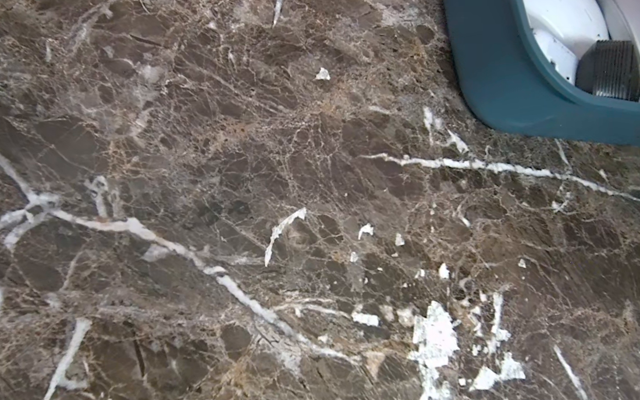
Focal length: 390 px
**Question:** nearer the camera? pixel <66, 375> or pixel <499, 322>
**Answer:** pixel <66, 375>

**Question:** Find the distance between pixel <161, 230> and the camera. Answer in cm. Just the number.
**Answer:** 20

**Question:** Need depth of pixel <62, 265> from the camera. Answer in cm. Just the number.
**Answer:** 17

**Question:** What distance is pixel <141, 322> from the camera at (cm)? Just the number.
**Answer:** 18

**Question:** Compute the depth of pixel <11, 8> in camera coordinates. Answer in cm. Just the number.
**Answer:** 20

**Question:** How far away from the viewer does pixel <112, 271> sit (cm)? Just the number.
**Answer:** 18

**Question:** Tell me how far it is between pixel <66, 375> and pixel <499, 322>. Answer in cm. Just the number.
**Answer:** 26

